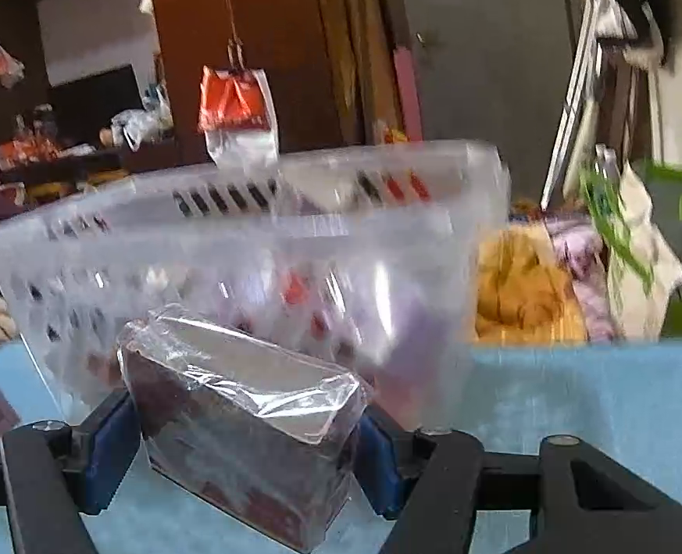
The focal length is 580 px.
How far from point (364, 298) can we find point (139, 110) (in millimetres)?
2860

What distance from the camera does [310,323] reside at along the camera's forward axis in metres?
0.229

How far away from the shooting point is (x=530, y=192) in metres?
2.584

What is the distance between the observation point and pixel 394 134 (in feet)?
8.294

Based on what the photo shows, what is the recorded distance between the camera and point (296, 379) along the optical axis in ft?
0.388

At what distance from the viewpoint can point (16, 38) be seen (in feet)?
9.231

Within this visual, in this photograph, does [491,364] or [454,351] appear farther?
[491,364]

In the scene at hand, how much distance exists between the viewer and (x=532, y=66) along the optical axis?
2.420 m

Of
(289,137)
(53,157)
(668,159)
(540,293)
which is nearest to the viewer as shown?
(540,293)

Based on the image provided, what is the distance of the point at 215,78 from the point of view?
2.366 meters

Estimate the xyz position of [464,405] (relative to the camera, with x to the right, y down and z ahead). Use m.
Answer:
(0.069, 0.070, 0.312)

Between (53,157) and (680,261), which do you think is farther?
(53,157)

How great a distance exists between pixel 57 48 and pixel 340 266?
3508 mm

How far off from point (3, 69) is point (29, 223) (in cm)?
309.6

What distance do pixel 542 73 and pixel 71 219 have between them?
2.491 meters

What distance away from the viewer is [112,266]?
0.781 feet

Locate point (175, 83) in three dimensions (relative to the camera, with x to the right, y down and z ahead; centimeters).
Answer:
(-72.7, -87.7, 245.3)

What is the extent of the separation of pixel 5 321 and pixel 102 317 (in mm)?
830

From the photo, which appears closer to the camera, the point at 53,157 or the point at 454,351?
the point at 454,351

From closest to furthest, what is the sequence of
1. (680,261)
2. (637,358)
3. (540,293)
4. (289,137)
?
1. (637,358)
2. (680,261)
3. (540,293)
4. (289,137)

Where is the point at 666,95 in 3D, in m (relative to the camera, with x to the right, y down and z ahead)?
(0.832, -0.434, 1.246)

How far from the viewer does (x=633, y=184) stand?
2.444ft

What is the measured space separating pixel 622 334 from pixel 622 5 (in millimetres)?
719
